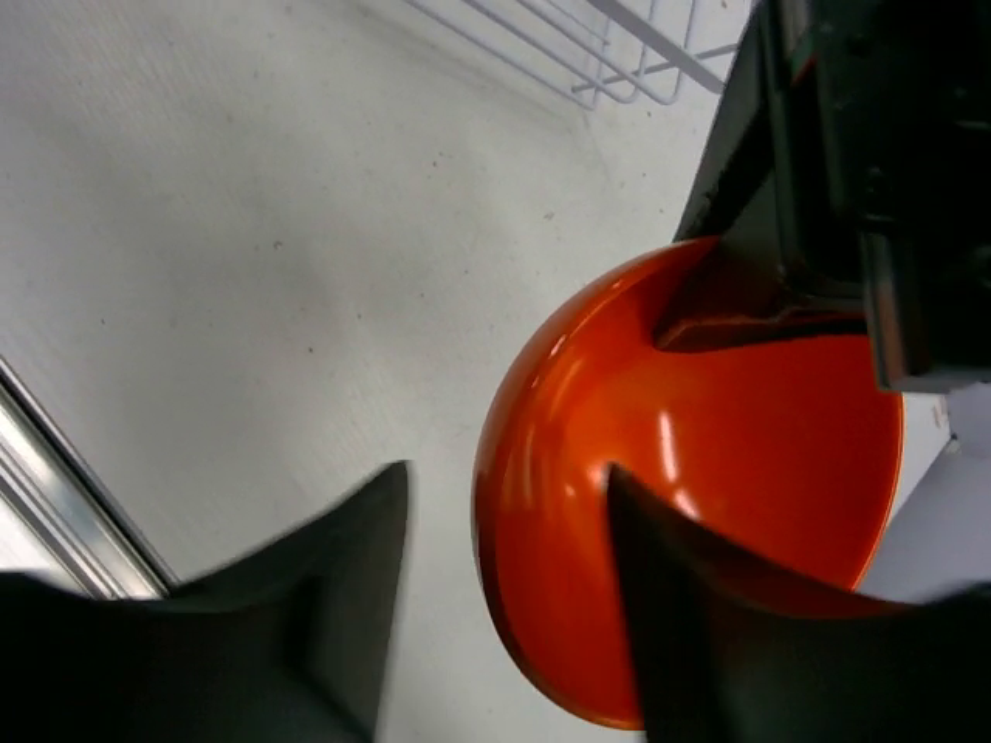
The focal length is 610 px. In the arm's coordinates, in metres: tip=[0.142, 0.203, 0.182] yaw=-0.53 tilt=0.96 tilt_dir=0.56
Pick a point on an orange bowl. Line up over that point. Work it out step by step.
Orange bowl: pixel (768, 441)
Spot straight below the gripper: (502, 454)
Gap right in the picture ≈ 0.069 m
Gap up in the picture ≈ 0.000 m
Picture right, in the arm's axes = (cos(yaw), sin(yaw)) = (cos(-0.53), sin(-0.53)) = (0.863, -0.506)
Picture up, in the arm's axes = (-sin(yaw), cos(yaw)) = (0.506, 0.863)
Move = gap right × picture right + gap up × picture up = 0.069 × (0.863, -0.506) + 0.000 × (0.506, 0.863) = (0.060, -0.035) m
Target = tip + move = (0.142, 0.203) + (0.060, -0.035) = (0.202, 0.168) m
Distance to move = √(0.060² + (-0.035)²) = 0.069 m
Already lined up (within 0.02 m)? 0.069 ≥ 0.02, so no
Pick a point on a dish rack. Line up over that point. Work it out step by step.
Dish rack: pixel (590, 50)
Spot straight below the gripper: (502, 454)
Gap right in the picture ≈ 0.174 m
Gap up in the picture ≈ 0.206 m
Picture right, in the arm's axes = (cos(yaw), sin(yaw)) = (cos(-0.53), sin(-0.53)) = (0.863, -0.506)
Picture up, in the arm's axes = (-sin(yaw), cos(yaw)) = (0.506, 0.863)
Move = gap right × picture right + gap up × picture up = 0.174 × (0.863, -0.506) + 0.206 × (0.506, 0.863) = (0.254, 0.090) m
Target = tip + move = (0.142, 0.203) + (0.254, 0.090) = (0.396, 0.293) m
Distance to move = √(0.254² + 0.090²) = 0.269 m
Already lined up (within 0.02 m)? 0.269 ≥ 0.02, so no
